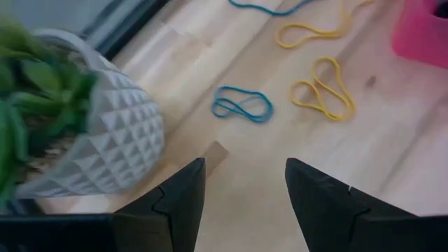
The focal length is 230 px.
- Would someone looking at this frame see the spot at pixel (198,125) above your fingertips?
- Yes.
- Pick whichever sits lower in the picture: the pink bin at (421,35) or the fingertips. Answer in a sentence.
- In the picture, the fingertips appear lower than the pink bin at (421,35).
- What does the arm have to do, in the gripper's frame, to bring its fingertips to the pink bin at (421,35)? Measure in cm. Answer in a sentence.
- Shift 17.8 cm right, 6.6 cm up and 13.9 cm forward.
